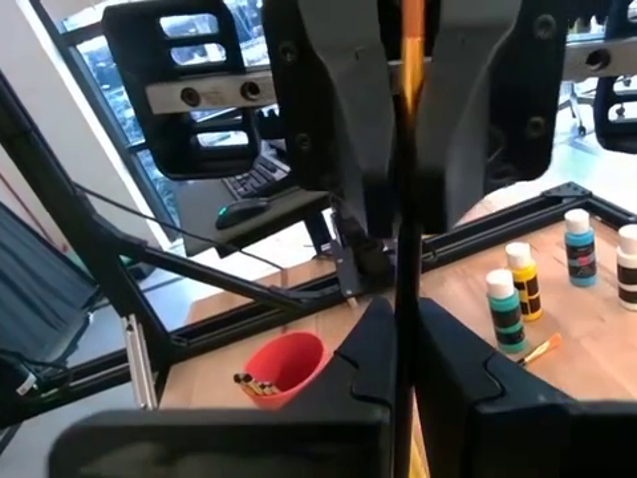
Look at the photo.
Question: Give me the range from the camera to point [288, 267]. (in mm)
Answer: About 860 mm.

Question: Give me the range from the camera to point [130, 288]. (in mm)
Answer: About 658 mm.

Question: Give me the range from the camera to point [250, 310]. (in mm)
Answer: About 747 mm.

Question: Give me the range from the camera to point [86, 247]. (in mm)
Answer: About 621 mm.

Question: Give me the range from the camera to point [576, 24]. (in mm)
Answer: About 112 mm.

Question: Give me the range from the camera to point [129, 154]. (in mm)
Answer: About 3565 mm.

